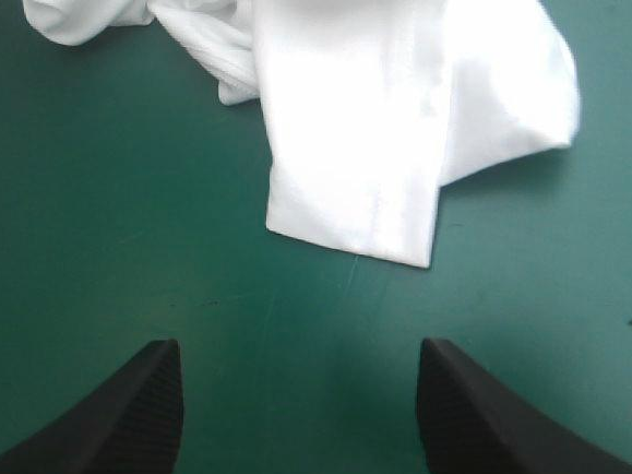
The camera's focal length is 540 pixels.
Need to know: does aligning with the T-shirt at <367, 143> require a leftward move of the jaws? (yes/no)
no
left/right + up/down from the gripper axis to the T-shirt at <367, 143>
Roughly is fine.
3 centimetres to the right / 4 centimetres up
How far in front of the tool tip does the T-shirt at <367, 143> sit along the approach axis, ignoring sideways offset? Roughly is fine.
roughly 9 centimetres
